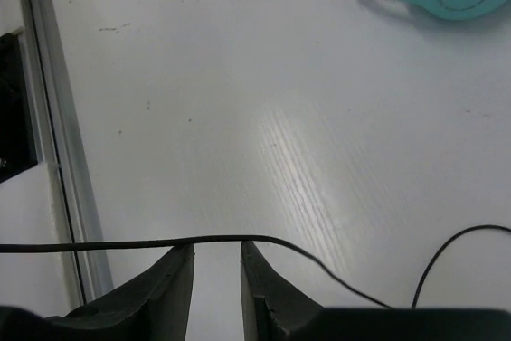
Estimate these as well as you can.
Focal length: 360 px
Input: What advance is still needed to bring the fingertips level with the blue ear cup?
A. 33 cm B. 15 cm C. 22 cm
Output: C
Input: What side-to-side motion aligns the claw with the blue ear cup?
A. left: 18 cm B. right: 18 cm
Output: B
